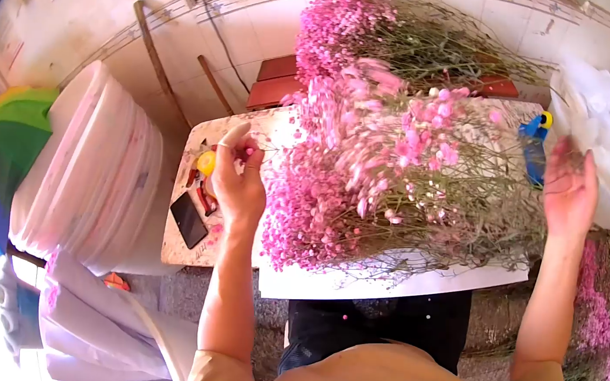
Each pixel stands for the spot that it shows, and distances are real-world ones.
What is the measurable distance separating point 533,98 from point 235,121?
139.6 cm

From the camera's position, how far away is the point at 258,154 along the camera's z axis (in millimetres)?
356

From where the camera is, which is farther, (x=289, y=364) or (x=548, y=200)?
(x=289, y=364)

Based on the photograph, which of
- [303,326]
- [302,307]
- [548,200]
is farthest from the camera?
[302,307]

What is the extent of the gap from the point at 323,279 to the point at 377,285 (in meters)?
0.113

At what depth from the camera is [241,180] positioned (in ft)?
1.099

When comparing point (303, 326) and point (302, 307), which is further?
point (302, 307)

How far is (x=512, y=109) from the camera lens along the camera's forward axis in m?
0.628

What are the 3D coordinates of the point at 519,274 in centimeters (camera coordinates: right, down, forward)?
(45.4, 18.1, 42.0)

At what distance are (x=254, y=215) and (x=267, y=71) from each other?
702 millimetres

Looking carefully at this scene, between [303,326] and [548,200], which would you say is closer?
[548,200]

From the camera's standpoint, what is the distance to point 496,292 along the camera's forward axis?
894 mm

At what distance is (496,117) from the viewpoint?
0.625m

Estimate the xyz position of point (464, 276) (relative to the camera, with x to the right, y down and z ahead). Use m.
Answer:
(0.310, 0.171, 0.442)

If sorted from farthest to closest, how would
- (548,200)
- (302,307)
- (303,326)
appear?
(302,307)
(303,326)
(548,200)

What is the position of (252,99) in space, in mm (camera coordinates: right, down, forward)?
(-182, -300, 850)

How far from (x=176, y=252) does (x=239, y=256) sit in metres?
0.439

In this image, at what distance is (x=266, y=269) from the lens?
1.902 feet

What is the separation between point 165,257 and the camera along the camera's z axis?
68.4cm

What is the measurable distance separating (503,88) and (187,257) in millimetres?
1107

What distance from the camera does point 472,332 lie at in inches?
34.52

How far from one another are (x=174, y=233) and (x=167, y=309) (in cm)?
92.4

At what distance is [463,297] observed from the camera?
1.829 ft
